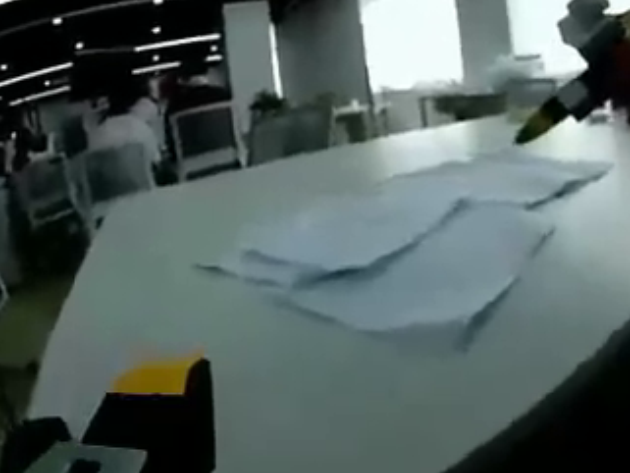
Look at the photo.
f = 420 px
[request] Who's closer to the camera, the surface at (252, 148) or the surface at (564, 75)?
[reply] The surface at (252, 148).
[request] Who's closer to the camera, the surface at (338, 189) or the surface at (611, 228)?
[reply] The surface at (611, 228).
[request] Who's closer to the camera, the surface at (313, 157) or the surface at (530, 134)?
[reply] The surface at (530, 134).
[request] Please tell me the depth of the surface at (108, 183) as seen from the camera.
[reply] 2.21 m.
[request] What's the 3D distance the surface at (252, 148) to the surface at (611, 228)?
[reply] 1.48 m.
